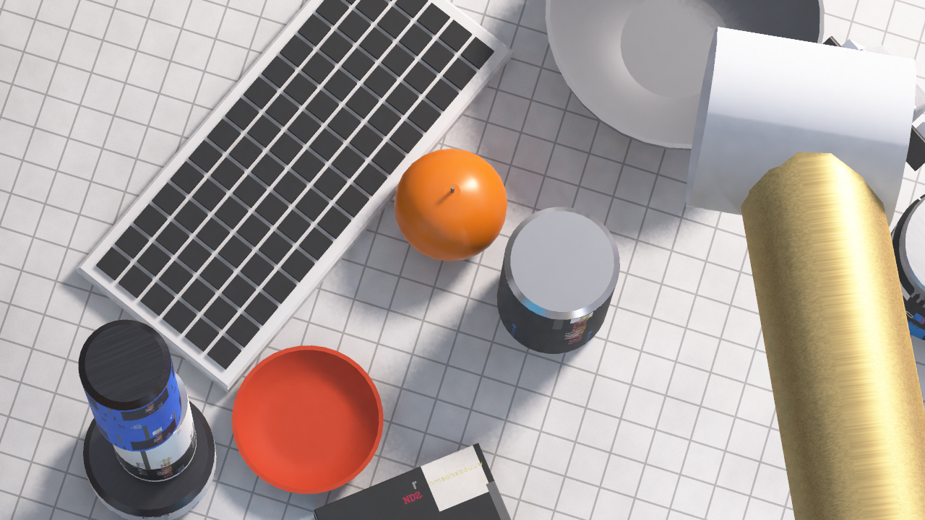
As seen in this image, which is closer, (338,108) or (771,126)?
(771,126)

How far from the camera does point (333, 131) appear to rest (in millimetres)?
2278

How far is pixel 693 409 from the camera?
2254 millimetres

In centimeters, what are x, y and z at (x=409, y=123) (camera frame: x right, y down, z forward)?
(-3.6, -9.1, 228.1)

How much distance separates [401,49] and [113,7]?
19.8 cm

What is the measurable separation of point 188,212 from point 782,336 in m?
0.73

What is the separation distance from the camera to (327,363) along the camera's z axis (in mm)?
2241

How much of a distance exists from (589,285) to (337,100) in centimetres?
23.9

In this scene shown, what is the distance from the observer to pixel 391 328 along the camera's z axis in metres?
2.26

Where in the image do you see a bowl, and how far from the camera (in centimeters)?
[307, 419], 224.0 centimeters

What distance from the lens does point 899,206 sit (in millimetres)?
2293

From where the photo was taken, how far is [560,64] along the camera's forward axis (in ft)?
7.33

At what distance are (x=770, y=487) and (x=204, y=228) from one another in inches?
16.16

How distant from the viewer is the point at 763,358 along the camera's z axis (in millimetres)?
2264

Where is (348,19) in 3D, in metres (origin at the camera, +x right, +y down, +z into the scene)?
(-0.077, -0.162, 2.294)

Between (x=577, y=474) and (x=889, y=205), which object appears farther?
(x=577, y=474)

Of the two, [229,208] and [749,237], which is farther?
[229,208]

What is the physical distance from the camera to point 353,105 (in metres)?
2.28
